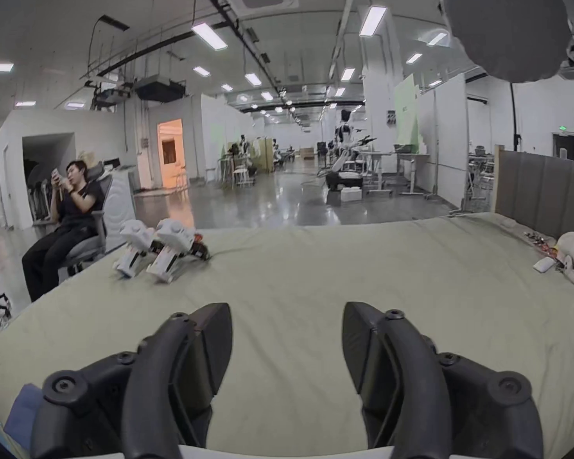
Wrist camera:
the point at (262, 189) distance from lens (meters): 4.91
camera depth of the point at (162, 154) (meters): 6.40
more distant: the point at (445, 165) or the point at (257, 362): point at (445, 165)
